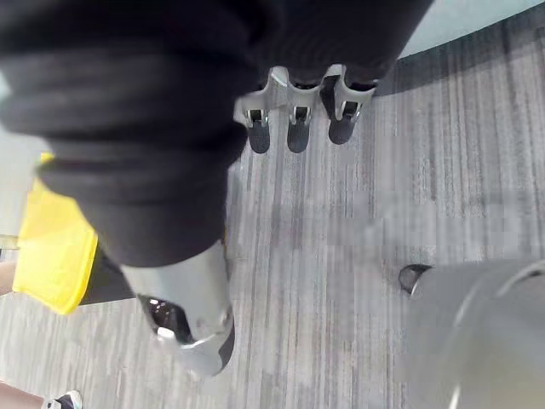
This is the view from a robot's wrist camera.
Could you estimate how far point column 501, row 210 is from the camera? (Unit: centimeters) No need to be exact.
about 47 cm
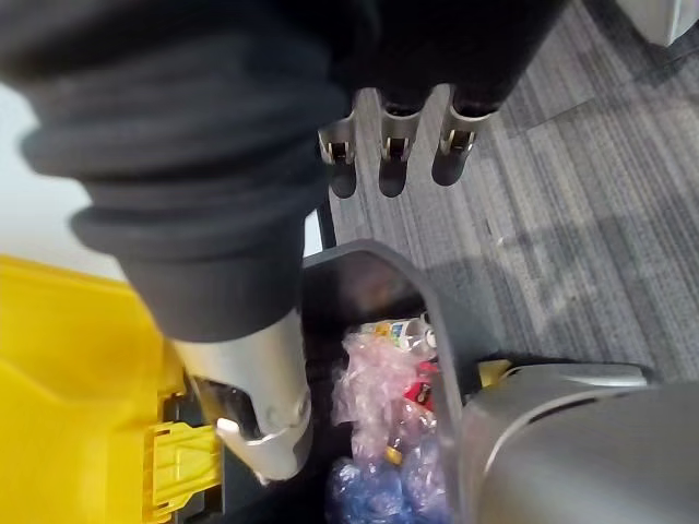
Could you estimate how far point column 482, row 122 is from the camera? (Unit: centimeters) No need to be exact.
about 11 cm
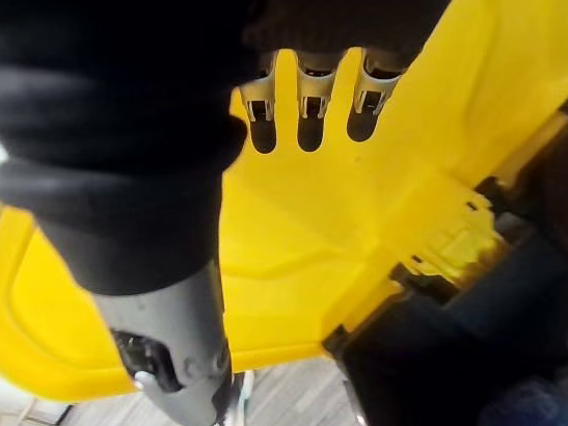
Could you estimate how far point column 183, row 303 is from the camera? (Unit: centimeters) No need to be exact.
about 7 cm
